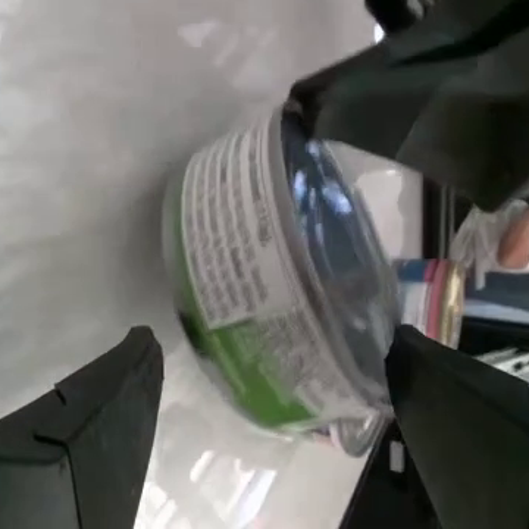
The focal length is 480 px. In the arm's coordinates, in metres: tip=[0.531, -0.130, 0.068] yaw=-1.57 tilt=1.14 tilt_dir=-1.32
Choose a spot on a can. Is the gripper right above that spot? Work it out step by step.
Can: pixel (284, 279)
Where the gripper would land: (273, 351)
Offset right in the image ~ -0.002 m
Offset up in the image ~ 0.017 m
Image right, in the arm's axes = (cos(yaw), sin(yaw)) = (cos(-1.57), sin(-1.57)) = (0.001, -1.000)
Image up, in the arm's axes = (-sin(yaw), cos(yaw)) = (1.000, 0.001)
Move = offset right * image right + offset up * image up = -0.002 * (0.001, -1.000) + 0.017 * (1.000, 0.001) = (0.017, 0.002) m
New position = tip + move = (0.531, -0.130) + (0.017, 0.002) = (0.548, -0.128) m
Distance to move = sqrt(0.017**2 + 0.002**2) = 0.017 m
Lined up (within 0.02 m)? 0.017 < 0.02, so yes
